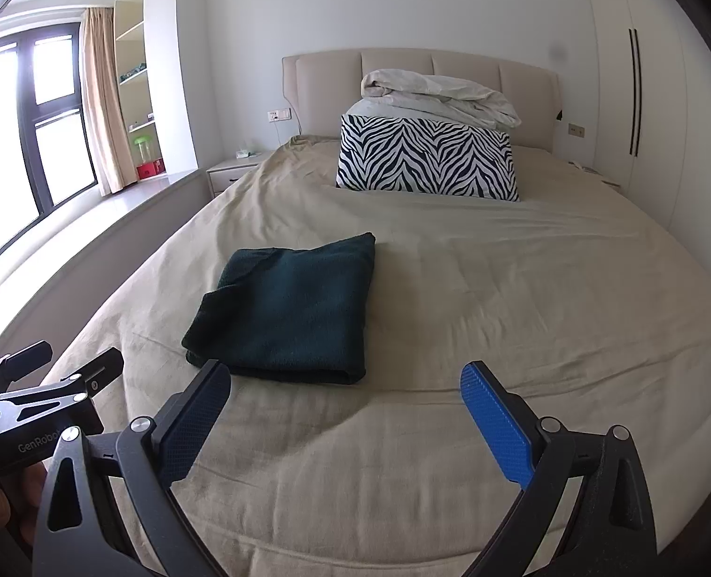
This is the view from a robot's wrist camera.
| the zebra-striped pillow at pixel (425, 159) to the rolled pale duvet at pixel (440, 96) straight line | 32.6 centimeters. |
| depth of the rolled pale duvet at pixel (440, 96) | 87.3 centimeters. |
| depth of the zebra-striped pillow at pixel (425, 159) | 82.7 centimeters. |
| the surface at (553, 322) depth estimate | 37.4 centimeters. |
| farthest of the surface at (487, 461) and the surface at (158, 367) | The surface at (158, 367). |
| farther from lens, the surface at (201, 494) or the surface at (416, 155) | The surface at (416, 155). |
| depth of the surface at (461, 265) | 51.0 centimeters. |
